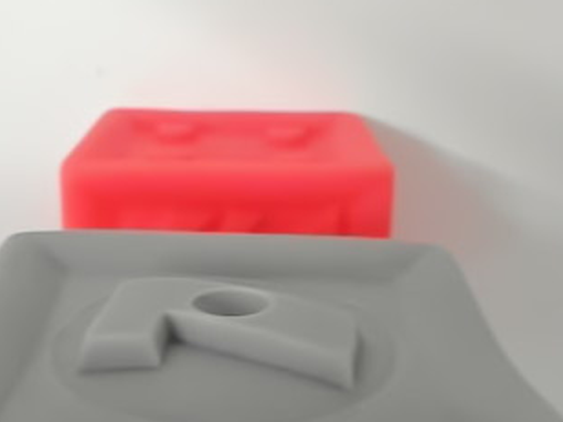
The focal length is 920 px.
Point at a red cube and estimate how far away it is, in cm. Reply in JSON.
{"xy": [150, 168], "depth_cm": 14.7}
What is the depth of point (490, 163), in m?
0.20
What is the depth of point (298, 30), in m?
0.19
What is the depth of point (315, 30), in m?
0.19
